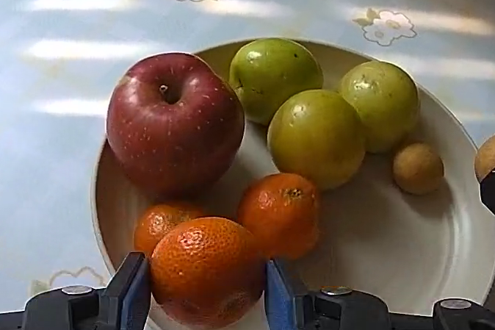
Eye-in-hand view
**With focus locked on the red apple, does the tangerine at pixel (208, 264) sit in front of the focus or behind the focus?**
In front of the focus.

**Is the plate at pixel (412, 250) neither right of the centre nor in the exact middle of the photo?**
No.

